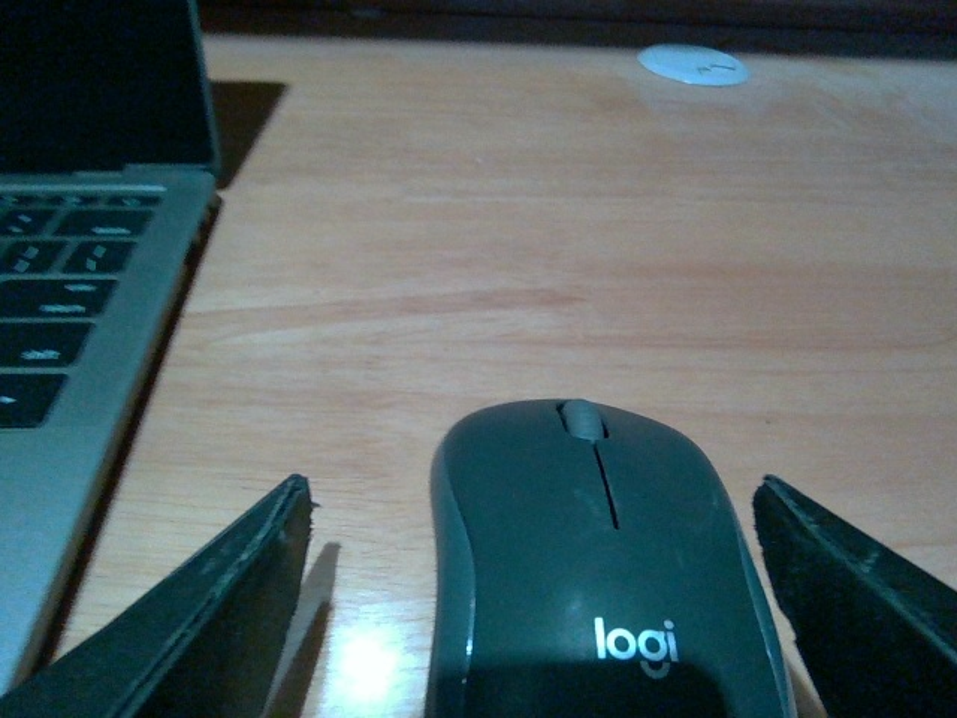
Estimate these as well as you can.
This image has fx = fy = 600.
[request] Estimate the sideways and vertical offset of the mouse at x=598, y=585 from the gripper's line of sight.
[reply] right: 10 millimetres, then down: 4 millimetres
[request] How far are the pincers' tips from the laptop at x=75, y=299?
1: 142 millimetres
2: 300 millimetres
[reply] 1: 142 millimetres
[request] need to line the fingers up with the small white disc at x=691, y=63, which way, left or right?
1: left
2: right
[reply] 2: right
[request] find the forward offset of the small white disc at x=691, y=63 from the fingertips along the tool axis
1: 351 millimetres
2: 187 millimetres
[reply] 1: 351 millimetres
[request] In the wrist image, what vertical offset does the small white disc at x=691, y=63 have from the end effector's pointing axis?
1: up: 48 millimetres
2: down: 48 millimetres
[reply] 1: up: 48 millimetres
